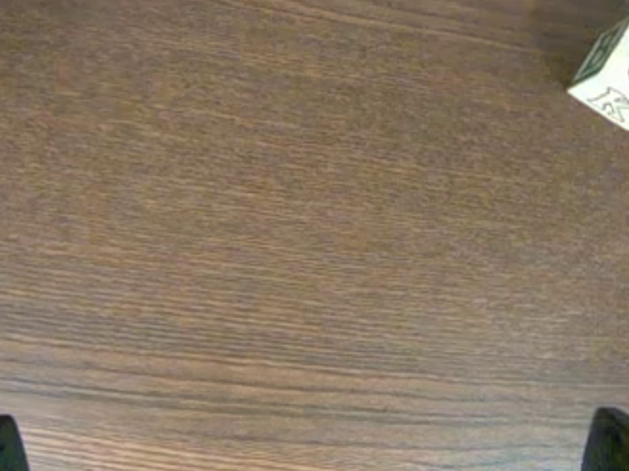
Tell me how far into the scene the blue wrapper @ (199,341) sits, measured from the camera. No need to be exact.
Not in frame
Can you see the dark brown wooden worktop?
Yes
